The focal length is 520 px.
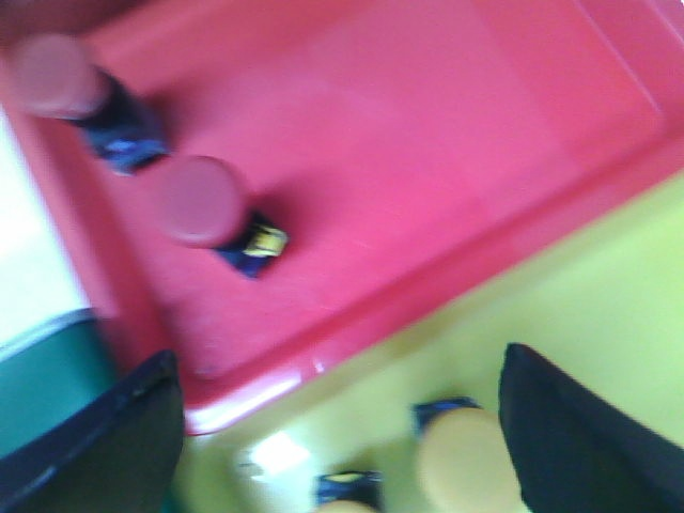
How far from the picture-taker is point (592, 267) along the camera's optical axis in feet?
0.877

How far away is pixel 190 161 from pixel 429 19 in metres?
0.170

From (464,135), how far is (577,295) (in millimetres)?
101

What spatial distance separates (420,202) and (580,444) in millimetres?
203

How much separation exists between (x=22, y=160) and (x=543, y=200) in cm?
26.7

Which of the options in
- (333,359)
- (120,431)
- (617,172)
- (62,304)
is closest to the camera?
(120,431)

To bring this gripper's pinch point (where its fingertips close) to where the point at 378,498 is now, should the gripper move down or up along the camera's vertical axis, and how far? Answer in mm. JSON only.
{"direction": "down", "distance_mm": 80}

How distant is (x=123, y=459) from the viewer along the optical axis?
0.086m

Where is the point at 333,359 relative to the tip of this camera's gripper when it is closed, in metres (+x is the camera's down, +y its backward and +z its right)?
(0.019, -0.118, -0.005)

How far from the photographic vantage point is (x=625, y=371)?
257 millimetres

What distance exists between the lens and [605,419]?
8.3 centimetres

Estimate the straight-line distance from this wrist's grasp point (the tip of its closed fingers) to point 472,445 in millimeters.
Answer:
87

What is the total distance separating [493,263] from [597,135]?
0.101m

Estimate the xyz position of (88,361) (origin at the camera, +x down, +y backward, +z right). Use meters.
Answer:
(0.046, -0.206, -0.097)

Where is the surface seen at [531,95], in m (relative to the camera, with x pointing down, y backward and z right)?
(-0.080, -0.286, 0.104)

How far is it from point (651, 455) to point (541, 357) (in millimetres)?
34

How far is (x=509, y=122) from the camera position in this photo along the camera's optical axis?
0.284 metres

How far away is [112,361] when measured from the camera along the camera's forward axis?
8.43 inches

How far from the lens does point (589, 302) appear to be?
0.264 m

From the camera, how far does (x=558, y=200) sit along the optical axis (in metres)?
0.263

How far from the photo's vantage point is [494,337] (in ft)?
0.864

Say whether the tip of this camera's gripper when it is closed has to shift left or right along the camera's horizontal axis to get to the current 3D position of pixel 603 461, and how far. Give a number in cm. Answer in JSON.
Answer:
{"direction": "right", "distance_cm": 3.5}

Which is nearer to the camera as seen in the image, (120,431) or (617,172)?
(120,431)

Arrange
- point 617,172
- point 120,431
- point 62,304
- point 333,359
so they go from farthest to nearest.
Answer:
1. point 62,304
2. point 617,172
3. point 333,359
4. point 120,431

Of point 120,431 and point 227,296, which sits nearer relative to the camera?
point 120,431

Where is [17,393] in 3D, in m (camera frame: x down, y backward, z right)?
(0.057, -0.202, -0.122)

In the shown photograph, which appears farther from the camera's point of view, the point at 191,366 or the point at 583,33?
the point at 583,33
